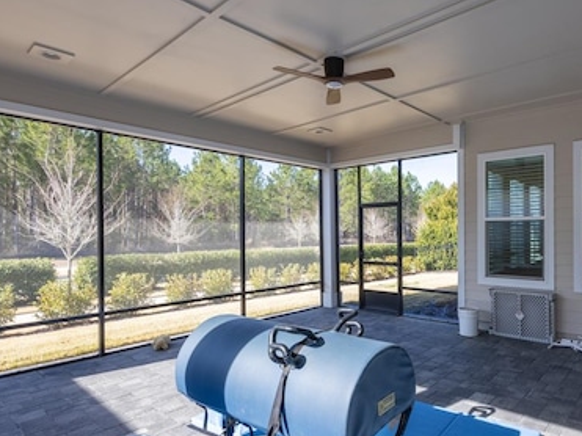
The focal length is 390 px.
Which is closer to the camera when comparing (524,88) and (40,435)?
(40,435)

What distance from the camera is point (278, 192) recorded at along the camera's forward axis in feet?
23.2

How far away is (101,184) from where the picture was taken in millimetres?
5316

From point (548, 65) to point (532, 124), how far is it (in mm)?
1436

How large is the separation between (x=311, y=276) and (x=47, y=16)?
5.30 m

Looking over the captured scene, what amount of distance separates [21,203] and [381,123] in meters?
4.45

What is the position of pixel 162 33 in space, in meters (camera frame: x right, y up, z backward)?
(-0.97, 1.48, -3.47)

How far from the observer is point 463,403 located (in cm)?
295

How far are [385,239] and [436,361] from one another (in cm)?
289

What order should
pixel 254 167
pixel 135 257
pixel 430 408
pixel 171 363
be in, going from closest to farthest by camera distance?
pixel 430 408, pixel 171 363, pixel 135 257, pixel 254 167

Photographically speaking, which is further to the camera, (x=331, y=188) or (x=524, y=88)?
(x=331, y=188)

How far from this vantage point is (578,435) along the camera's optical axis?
7.59ft

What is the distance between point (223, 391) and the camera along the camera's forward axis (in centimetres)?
230

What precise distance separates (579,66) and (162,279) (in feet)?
18.5

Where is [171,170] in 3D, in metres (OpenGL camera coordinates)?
(-1.55, 0.65, -5.89)

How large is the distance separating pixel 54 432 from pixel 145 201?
301 centimetres

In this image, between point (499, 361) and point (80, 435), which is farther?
point (499, 361)

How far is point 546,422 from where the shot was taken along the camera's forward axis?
252 cm

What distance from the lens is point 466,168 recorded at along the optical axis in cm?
528

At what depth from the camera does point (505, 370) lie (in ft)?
11.7

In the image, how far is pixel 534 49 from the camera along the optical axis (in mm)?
3106

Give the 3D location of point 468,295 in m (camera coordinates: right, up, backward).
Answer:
(2.65, -1.16, -5.28)

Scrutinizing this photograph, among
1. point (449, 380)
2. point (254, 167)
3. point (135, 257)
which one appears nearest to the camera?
point (449, 380)
